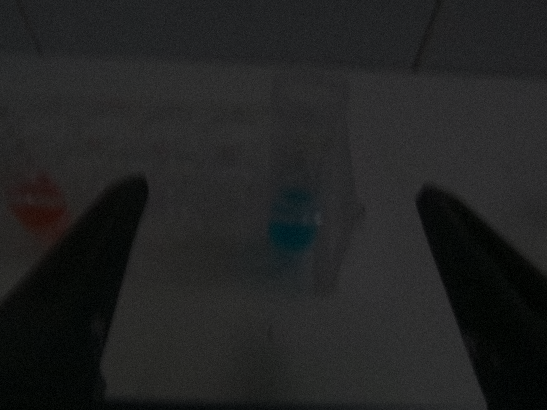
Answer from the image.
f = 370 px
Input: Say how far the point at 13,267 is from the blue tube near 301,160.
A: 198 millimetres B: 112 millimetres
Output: A
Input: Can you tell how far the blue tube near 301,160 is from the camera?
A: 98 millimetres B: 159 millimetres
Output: B
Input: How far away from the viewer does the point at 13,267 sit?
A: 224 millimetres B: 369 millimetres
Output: A
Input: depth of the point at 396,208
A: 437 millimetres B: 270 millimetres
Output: B
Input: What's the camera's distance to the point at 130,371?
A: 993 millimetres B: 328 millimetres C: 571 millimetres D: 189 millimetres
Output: D
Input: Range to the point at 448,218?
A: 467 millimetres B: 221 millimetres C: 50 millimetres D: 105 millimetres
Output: D
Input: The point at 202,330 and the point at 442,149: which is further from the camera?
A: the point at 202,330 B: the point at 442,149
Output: B
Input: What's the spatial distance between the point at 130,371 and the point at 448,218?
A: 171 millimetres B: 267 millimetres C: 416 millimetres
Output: A
